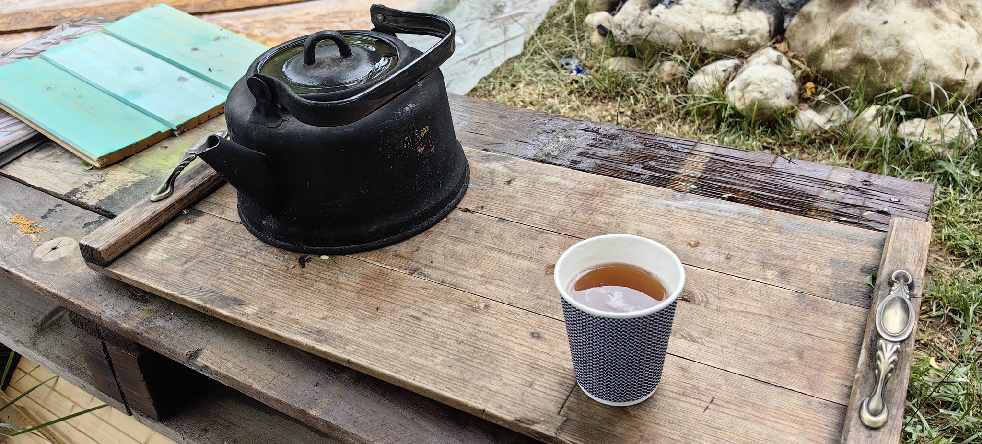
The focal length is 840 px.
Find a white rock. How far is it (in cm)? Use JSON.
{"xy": [940, 131], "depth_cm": 98.1}
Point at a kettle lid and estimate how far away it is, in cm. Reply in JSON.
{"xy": [332, 62], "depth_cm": 62.7}
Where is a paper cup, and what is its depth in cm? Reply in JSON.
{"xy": [620, 335], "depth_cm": 47.5}
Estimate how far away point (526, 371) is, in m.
0.551
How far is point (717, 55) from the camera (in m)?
1.153
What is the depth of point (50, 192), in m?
0.783
